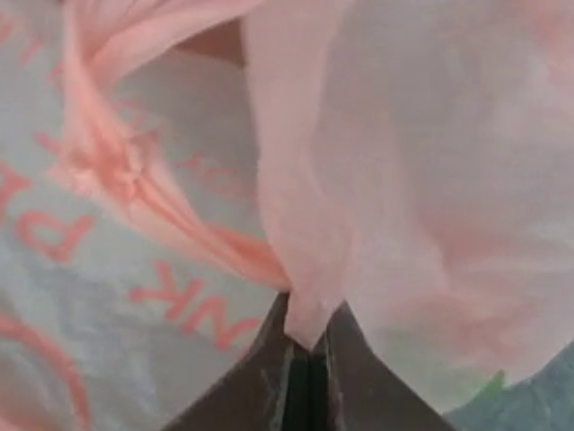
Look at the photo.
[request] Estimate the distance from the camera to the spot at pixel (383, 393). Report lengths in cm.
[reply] 9.2 cm.
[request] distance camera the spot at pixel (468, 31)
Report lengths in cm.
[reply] 21.3 cm.
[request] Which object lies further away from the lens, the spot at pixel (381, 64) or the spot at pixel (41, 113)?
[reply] The spot at pixel (381, 64).
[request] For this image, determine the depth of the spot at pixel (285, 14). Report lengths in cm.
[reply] 20.0 cm.
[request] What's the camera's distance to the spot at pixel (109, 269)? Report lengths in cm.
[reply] 19.4 cm.
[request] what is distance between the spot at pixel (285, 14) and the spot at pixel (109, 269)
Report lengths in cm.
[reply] 8.1 cm.
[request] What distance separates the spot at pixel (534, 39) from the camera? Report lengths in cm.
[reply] 21.4 cm.
